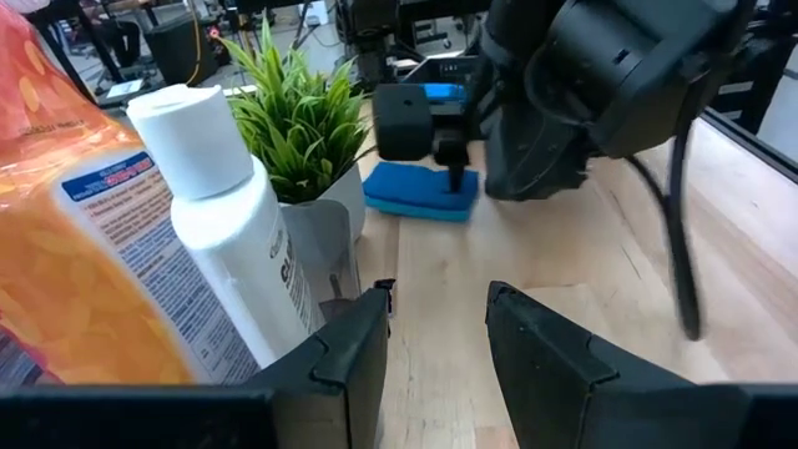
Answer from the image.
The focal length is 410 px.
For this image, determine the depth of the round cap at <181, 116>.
Somewhere near 110 millimeters.

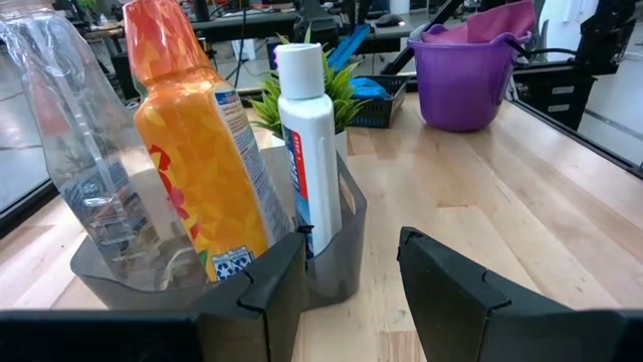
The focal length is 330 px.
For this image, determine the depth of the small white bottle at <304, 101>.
Somewhere near 189 millimeters.

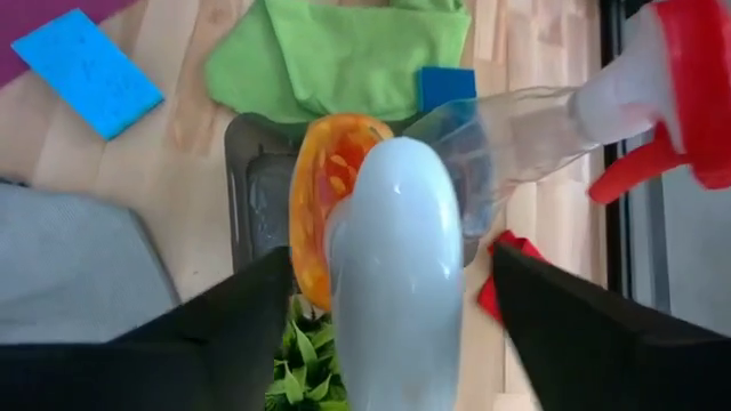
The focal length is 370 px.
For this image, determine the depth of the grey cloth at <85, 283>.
Somewhere near 304 millimeters.

